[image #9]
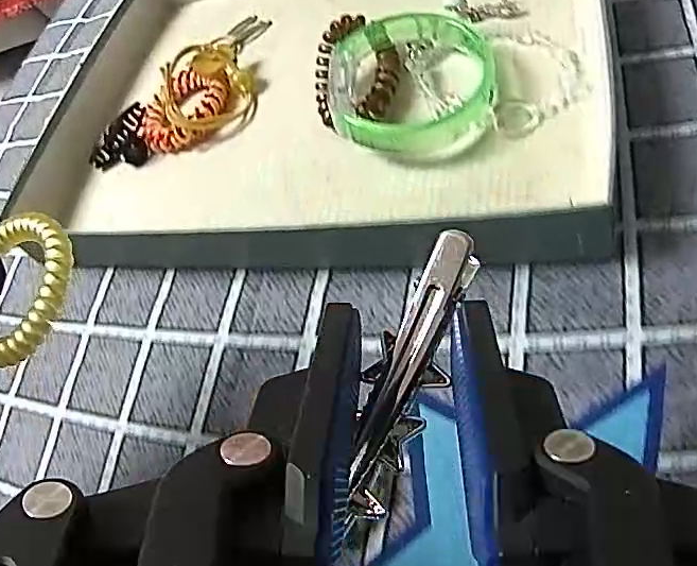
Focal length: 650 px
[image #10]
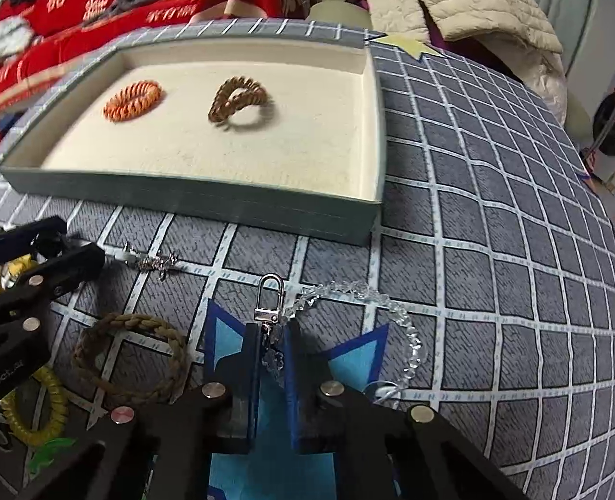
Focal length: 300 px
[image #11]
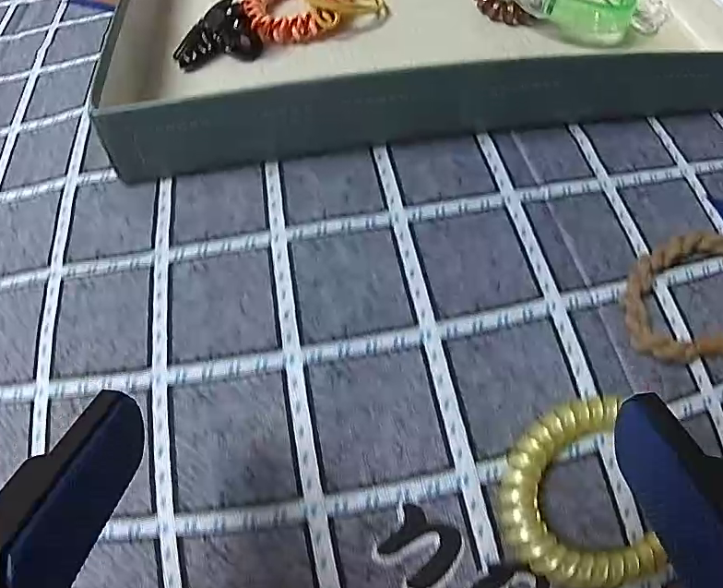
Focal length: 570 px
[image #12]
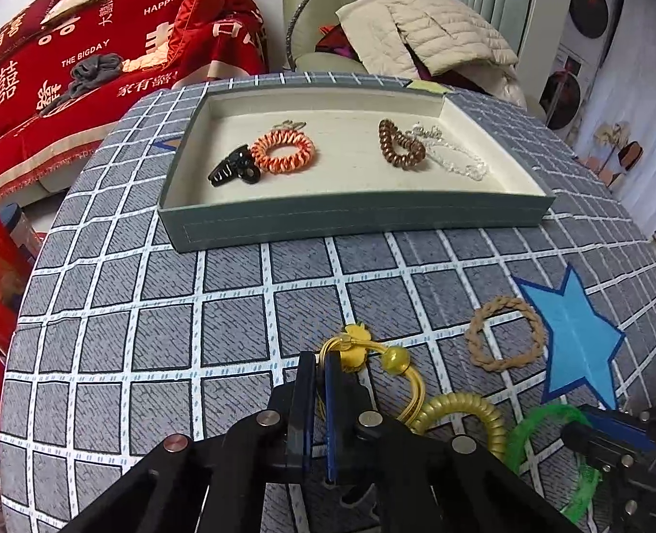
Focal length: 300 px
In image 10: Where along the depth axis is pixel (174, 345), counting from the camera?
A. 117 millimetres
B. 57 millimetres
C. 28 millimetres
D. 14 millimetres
A.
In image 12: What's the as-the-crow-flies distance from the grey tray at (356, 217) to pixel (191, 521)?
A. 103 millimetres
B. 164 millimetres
B.
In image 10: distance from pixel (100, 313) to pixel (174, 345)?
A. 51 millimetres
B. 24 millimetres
A.
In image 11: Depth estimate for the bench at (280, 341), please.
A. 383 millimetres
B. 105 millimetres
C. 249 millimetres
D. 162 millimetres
D.
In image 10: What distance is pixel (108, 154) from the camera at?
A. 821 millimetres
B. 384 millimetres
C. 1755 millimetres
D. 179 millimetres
D.
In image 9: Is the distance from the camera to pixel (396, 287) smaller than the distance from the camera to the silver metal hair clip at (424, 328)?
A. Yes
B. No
B.
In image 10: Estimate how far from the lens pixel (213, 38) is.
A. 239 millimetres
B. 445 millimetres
A.
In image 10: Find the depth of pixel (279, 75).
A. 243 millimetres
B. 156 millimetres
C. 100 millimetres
A.
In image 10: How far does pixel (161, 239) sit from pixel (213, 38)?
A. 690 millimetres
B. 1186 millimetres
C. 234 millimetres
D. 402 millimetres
C.
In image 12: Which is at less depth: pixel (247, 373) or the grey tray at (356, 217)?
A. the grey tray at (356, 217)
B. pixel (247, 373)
B.
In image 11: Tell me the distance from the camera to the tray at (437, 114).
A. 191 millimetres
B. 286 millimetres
A.
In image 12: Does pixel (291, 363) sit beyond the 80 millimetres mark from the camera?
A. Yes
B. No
A.
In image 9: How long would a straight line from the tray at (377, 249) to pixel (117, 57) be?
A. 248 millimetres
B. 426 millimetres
A.
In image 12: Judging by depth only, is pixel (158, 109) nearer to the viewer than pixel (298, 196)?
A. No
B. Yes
A.
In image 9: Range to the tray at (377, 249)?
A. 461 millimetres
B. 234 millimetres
B.
